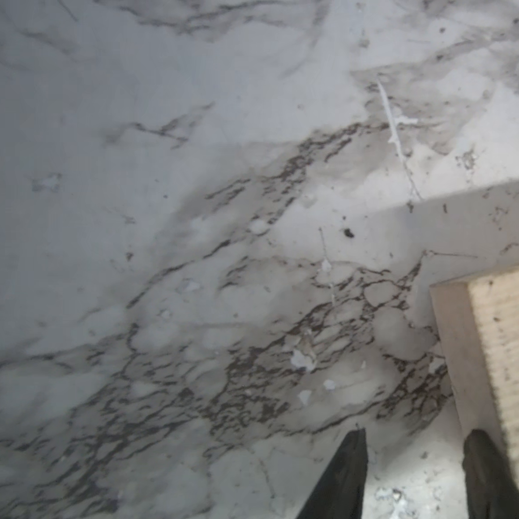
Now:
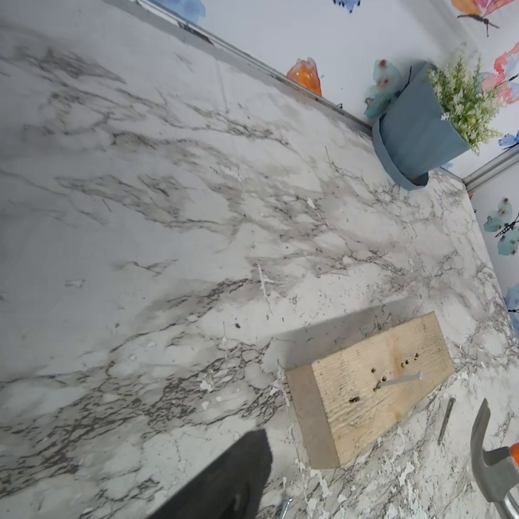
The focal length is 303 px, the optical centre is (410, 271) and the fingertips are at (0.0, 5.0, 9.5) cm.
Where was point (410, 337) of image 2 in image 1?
out of view
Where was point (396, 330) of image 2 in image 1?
out of view
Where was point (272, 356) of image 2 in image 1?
[427, 291]
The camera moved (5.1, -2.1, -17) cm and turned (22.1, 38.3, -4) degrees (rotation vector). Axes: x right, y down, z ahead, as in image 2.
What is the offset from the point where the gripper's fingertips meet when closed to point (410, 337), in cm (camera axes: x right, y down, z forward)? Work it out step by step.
Same point in image 1: out of view, so can't triangulate
Depth by eye ≈ 34.5 cm
Right of the camera ≈ 0.0 cm
Down from the camera ≈ 7.0 cm
Offset = (right, down, depth) - fingertips = (0.0, 7.0, 34.5) - (0.0, 5.0, 9.5) = (0.0, 2.0, 25.0) cm
Between the fingers? no
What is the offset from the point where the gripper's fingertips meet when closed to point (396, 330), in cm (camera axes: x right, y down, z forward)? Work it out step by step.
Same point in image 1: out of view, so can't triangulate
Depth by eye ≈ 33.0 cm
Right of the camera ≈ -1.6 cm
Down from the camera ≈ 6.0 cm
Offset = (right, down, depth) - fingertips = (-1.6, 6.0, 33.0) - (0.0, 5.0, 9.5) = (-1.6, 1.0, 23.5) cm
Between the fingers? no
